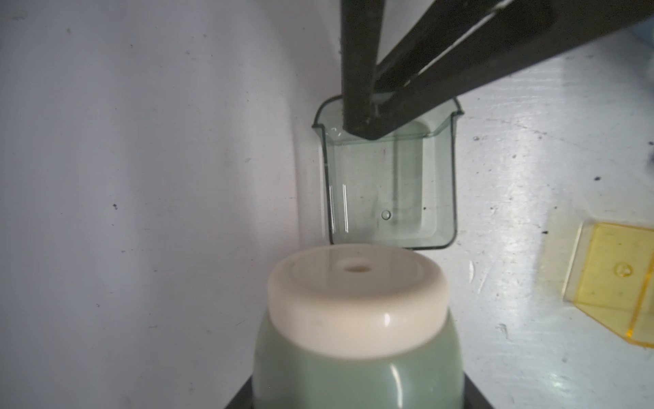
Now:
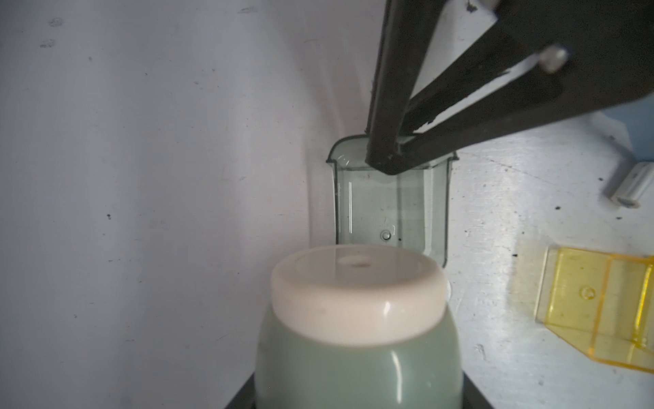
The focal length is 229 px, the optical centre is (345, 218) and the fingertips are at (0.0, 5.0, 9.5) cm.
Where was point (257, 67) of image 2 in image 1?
[253, 30]
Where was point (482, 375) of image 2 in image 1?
[504, 353]
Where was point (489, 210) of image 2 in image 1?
[518, 184]
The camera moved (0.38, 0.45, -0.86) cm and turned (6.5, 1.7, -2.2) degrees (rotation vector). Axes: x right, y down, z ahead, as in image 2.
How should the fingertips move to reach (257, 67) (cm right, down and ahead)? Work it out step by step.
Same point in image 1: (253, 30)
Lens distortion: small
Without the rotation = (253, 30) rotated by (-6.5, -1.7, 2.2) degrees = (259, 65)
Disparity in x = 259 - 257 = 2 px, too small to triangulate
Depth by eye ≈ 13.3 cm
Right of the camera ≈ -5.2 cm
Down from the camera ≈ -8.2 cm
Offset = (right, down, depth) - fingertips = (-5.2, -8.2, 13.3) - (0.0, 5.0, 9.5) = (-5.2, -13.2, 3.8) cm
If I closed now, would that point be between the fingertips? no
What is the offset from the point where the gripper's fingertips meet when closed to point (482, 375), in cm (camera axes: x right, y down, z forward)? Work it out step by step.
Same point in image 1: (504, 353)
Lens distortion: small
Without the rotation = (504, 353) rotated by (-6.5, -1.7, 2.2) degrees = (500, 394)
Disparity in y = 394 - 375 = 19 px
Pixels from centre = 394 - 218 = 176 px
Depth = (focal length * move down - pixels from centre * move ahead) / disparity = (229 * 0.45 - 176 * (-0.86)) / 19 = (103.05 - (-151.36)) / 19 = 254.41 / 19 = 13.4 cm
Right of the camera ≈ 8.0 cm
Down from the camera ≈ 8.6 cm
Offset = (right, down, depth) - fingertips = (8.0, 8.6, 13.4) - (0.0, 5.0, 9.5) = (8.0, 3.6, 3.9) cm
If I closed now, would that point be between the fingertips? no
